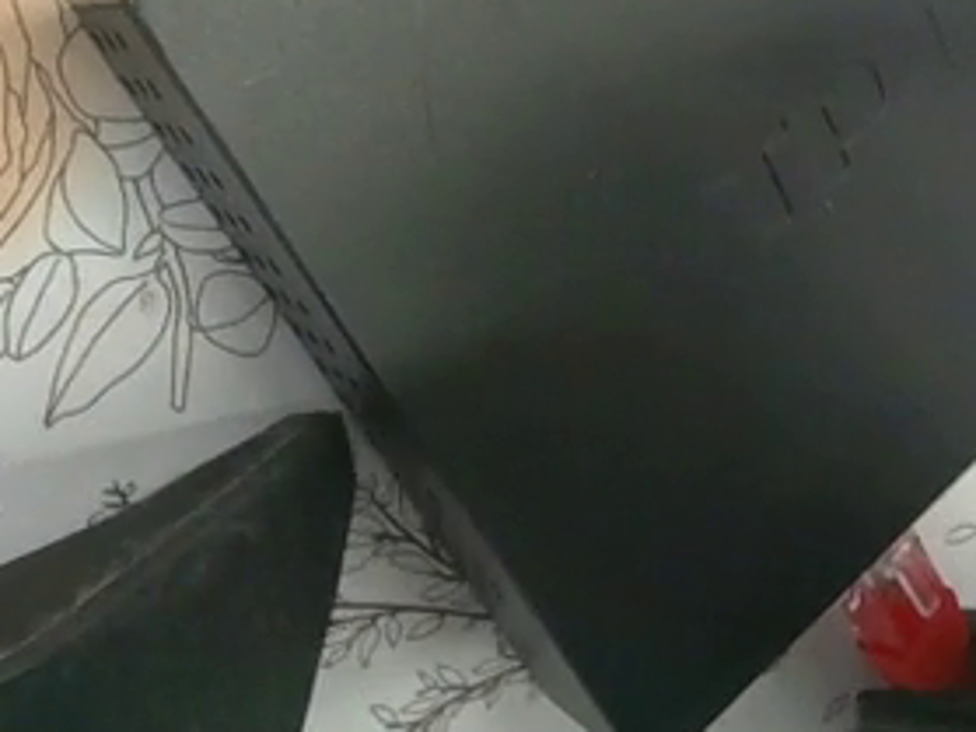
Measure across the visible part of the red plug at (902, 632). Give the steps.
Physical size ≈ 1.5 cm
Opposite edges: (864, 657), (956, 598)
Size in the image = √((956 − 864)² + (657 − 598)²) = 109 px
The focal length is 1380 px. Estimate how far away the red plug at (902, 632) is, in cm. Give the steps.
Distance = focal length × physical size / size in the image = 1380 × 1.5 / 109 = 19.0 cm
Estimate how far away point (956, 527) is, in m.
0.211
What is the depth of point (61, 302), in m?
0.135
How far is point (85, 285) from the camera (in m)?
0.136
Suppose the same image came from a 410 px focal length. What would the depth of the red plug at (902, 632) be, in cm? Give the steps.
Distance = focal length × physical size / size in the image = 410 × 1.5 / 109 = 5.6 cm
